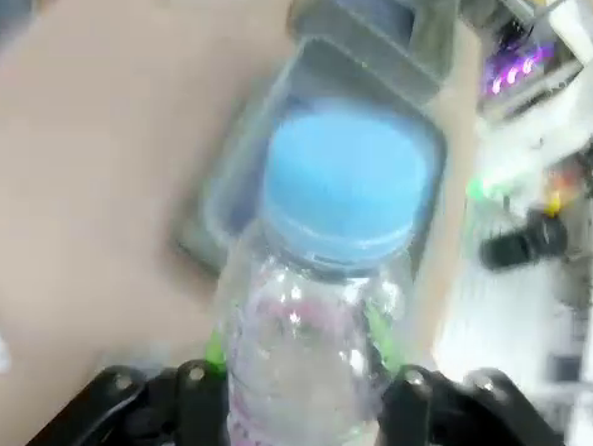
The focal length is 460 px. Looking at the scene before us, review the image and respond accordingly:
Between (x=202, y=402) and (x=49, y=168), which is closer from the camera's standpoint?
(x=202, y=402)

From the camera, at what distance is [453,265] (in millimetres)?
572

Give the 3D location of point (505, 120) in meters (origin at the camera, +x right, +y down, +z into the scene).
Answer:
(0.427, -0.204, 0.853)

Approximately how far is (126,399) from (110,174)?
12.28 inches

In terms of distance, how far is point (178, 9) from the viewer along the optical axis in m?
0.45

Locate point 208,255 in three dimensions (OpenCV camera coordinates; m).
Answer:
(-0.072, 0.027, 0.372)

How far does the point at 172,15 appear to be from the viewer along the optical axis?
0.44 metres

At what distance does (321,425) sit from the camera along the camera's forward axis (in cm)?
10.6

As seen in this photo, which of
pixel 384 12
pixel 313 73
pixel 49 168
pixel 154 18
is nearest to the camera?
pixel 49 168

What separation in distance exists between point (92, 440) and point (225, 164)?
0.890ft

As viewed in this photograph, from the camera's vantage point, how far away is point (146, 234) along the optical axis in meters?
0.38

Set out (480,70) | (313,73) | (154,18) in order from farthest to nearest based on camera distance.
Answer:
(480,70), (313,73), (154,18)

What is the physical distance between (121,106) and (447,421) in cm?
38.1

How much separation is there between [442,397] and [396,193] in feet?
0.19

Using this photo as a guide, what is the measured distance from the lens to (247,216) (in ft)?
1.39

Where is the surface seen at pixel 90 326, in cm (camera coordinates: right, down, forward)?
(-16.4, 8.4, 33.5)

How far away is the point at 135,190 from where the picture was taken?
38.1 centimetres

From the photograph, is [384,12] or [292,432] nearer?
[292,432]

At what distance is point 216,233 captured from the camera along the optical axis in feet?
1.08

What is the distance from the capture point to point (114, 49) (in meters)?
0.40

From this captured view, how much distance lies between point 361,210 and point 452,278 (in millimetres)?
525

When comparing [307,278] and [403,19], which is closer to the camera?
[307,278]

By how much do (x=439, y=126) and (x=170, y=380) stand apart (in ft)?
1.60
